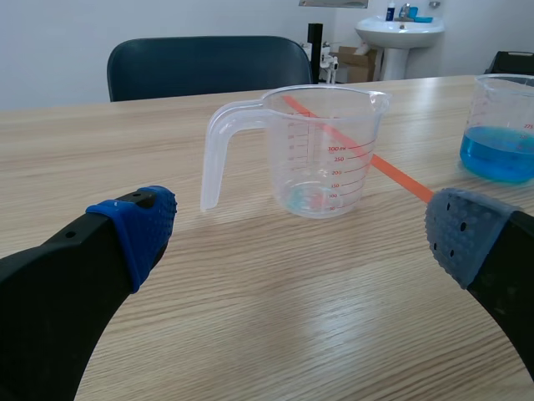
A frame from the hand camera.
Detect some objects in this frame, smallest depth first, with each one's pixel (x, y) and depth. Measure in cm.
- clear plastic measuring cup: [321, 139]; 22.1 cm
- clear plastic measuring cup: [498, 142]; 30.2 cm
- orange strip: [415, 187]; 31.5 cm
- dark blue chair: [167, 67]; 66.5 cm
- white pedestal sink: [396, 38]; 198.5 cm
- cardboard box: [360, 68]; 222.4 cm

